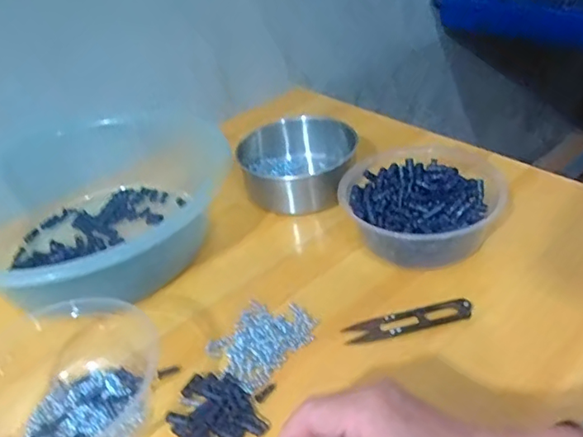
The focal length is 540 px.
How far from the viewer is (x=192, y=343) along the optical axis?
43.1 centimetres

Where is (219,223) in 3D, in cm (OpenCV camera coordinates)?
(-7.4, 0.5, 55.2)

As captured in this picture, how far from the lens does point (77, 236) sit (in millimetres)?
558

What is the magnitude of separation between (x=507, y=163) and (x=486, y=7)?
41.7 centimetres

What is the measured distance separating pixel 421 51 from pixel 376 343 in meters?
0.679

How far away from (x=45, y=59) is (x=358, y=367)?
0.467 m

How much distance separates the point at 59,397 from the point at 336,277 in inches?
9.24

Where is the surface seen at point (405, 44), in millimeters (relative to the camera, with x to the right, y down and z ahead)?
(194, -296, 920)

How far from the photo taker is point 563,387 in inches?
14.20

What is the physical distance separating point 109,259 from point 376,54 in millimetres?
613

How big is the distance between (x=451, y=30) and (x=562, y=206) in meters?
0.530

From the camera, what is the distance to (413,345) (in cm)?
39.9

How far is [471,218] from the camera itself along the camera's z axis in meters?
0.462

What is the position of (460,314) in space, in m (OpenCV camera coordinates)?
(0.129, 0.074, 0.414)

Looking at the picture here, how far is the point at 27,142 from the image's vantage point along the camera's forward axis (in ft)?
1.961

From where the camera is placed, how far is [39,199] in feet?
1.991

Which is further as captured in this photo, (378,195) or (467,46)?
(467,46)

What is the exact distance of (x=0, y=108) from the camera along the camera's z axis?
0.580 m

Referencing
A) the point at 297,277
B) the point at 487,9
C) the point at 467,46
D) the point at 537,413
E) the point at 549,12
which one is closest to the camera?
the point at 537,413

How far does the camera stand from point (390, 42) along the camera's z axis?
90.1cm

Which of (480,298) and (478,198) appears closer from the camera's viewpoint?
(480,298)

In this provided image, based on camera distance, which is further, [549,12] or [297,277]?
[549,12]

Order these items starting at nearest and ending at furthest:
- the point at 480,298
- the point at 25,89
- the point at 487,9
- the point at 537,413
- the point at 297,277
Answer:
the point at 537,413 → the point at 480,298 → the point at 297,277 → the point at 25,89 → the point at 487,9
